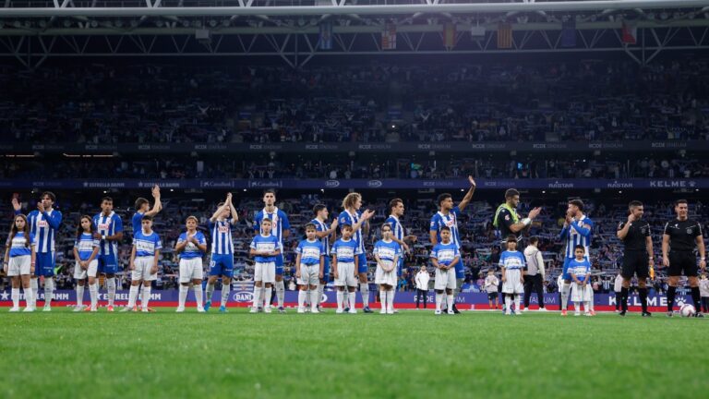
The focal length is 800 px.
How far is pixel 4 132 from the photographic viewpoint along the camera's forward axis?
1937 inches

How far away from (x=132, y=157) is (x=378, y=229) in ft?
57.7

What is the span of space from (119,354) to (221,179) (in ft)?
133

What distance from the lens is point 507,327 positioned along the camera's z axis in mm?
11852

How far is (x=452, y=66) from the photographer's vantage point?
53.3 meters

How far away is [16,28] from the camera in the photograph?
140ft

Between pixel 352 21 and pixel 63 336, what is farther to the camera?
pixel 352 21

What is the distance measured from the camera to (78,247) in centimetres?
1855

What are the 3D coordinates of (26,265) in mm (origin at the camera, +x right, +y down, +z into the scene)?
(-7126, 1433, 17344)

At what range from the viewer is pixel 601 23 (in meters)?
43.5

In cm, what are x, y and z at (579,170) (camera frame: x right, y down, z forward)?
(1367, -177, 4856)

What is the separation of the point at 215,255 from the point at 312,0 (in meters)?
27.2

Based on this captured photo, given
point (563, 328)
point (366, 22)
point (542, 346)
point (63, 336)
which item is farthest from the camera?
point (366, 22)

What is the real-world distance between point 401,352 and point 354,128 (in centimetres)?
4241

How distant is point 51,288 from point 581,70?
1643 inches

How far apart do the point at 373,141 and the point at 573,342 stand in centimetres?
3963

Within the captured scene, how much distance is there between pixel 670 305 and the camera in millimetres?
17688

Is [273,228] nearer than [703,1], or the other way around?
[273,228]

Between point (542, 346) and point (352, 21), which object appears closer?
point (542, 346)

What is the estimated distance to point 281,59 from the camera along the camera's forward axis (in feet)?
176

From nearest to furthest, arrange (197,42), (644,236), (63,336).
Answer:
(63,336) → (644,236) → (197,42)

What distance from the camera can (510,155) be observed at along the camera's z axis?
50062 mm

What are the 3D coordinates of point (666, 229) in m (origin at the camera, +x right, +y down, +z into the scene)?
(6.81, 0.66, 17.47)
